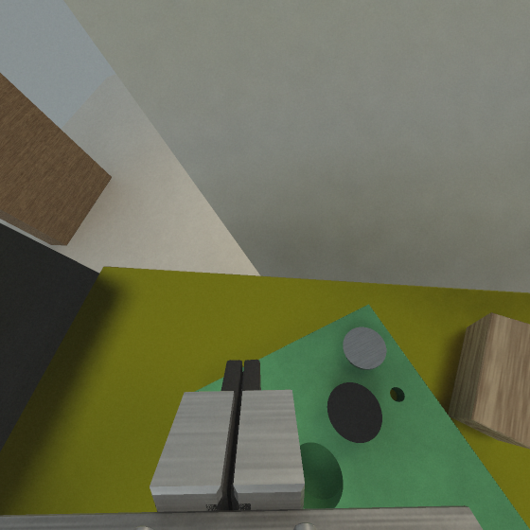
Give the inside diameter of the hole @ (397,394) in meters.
Roughly 0.011 m.
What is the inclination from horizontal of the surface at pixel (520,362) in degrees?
Roughly 0°.
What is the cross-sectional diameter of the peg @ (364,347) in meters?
Roughly 0.035 m.
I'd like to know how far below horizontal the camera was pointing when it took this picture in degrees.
Roughly 56°.
